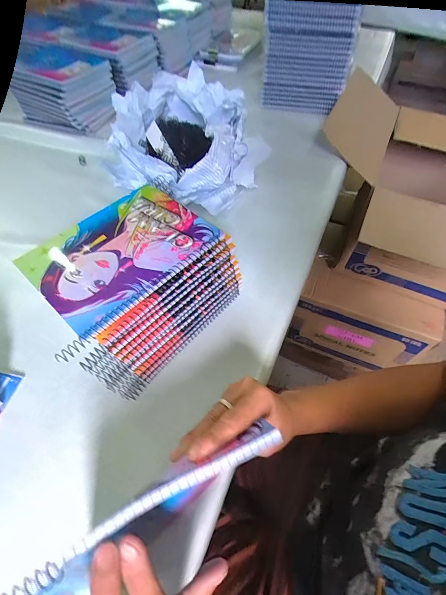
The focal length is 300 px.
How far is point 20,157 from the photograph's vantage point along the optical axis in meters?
0.71

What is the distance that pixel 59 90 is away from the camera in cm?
67.1

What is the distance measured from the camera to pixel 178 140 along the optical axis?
2.024ft

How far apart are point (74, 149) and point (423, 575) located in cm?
87.1

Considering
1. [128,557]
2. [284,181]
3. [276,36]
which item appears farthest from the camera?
[276,36]

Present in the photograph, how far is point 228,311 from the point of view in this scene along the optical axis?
1.450ft

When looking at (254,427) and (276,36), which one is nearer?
(254,427)

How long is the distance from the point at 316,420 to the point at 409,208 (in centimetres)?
53.3

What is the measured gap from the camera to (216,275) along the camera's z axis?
394 mm

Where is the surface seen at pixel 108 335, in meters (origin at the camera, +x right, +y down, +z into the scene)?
(-0.114, 0.038, 0.303)

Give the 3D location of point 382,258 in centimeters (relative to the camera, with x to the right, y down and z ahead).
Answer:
(41.4, -10.2, 79.0)

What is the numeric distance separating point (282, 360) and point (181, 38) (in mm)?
1174

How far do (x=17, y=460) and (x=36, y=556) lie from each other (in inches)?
3.97

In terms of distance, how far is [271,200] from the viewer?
0.60 m

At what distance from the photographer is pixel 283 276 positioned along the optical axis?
19.89 inches

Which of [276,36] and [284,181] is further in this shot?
[276,36]

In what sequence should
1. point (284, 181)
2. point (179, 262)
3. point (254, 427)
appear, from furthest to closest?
point (284, 181) > point (179, 262) > point (254, 427)

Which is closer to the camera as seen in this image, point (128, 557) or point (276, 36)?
point (128, 557)

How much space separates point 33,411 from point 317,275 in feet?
2.50

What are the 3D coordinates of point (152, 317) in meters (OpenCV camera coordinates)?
(-0.080, 0.022, 0.343)

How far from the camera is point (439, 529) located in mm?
202

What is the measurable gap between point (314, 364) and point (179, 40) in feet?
3.88

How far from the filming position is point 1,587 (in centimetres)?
27.0
